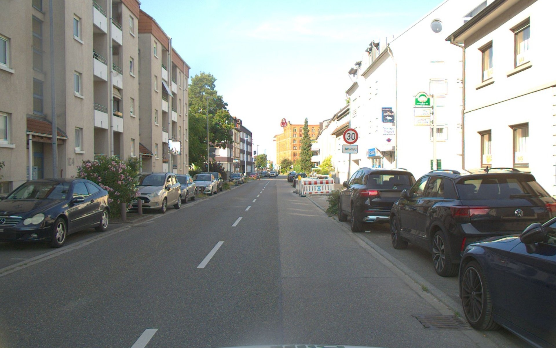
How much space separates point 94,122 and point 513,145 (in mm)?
21292

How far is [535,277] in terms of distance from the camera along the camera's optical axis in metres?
3.76

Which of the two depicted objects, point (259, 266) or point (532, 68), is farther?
point (532, 68)

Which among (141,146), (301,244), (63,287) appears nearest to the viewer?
(63,287)

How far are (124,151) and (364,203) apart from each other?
23.6 metres

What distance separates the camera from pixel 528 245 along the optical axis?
3.97 meters

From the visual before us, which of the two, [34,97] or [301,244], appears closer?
[301,244]

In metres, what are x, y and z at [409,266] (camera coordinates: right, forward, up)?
(2.08, 7.66, -1.48)

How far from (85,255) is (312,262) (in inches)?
174

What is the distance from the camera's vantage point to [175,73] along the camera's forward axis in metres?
48.3

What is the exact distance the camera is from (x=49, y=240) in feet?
31.3

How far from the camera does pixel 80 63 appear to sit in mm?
24513

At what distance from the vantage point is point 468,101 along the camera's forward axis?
1997 centimetres

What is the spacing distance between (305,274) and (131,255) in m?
3.77

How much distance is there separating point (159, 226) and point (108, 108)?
17217 millimetres

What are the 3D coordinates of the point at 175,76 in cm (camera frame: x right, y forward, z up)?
(-1111, 4838, 929)

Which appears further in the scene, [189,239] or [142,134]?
[142,134]

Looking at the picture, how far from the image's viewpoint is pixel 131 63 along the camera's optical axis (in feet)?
111

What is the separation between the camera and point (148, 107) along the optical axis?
3856cm

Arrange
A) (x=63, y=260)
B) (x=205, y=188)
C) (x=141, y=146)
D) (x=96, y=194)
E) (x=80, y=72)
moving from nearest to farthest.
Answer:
1. (x=63, y=260)
2. (x=96, y=194)
3. (x=80, y=72)
4. (x=205, y=188)
5. (x=141, y=146)

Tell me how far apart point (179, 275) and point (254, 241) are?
138 inches

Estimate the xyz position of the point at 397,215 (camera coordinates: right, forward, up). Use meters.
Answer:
(2.38, 9.68, -0.88)

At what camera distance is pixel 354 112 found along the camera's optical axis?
46.4 m
